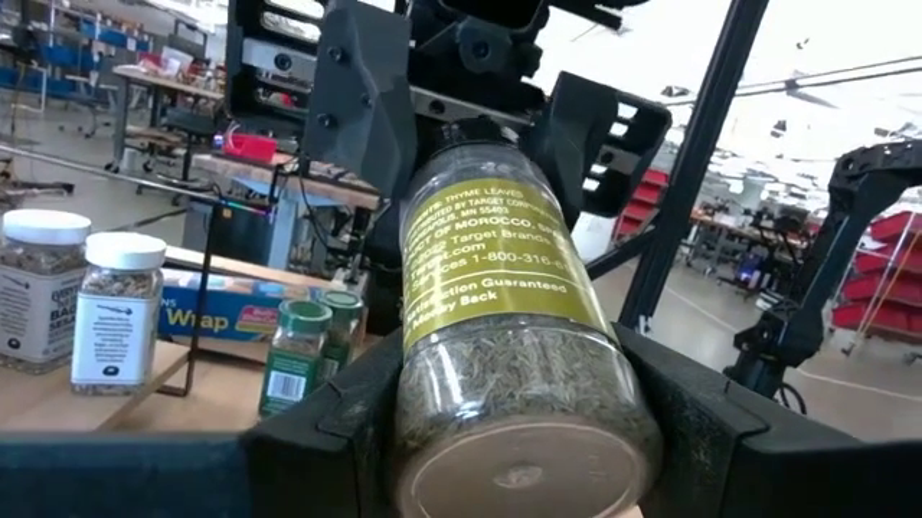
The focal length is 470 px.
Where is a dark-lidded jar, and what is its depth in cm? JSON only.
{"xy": [293, 361], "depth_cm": 38.6}
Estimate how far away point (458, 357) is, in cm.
7.8
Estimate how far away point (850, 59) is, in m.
3.936
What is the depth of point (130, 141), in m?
4.197
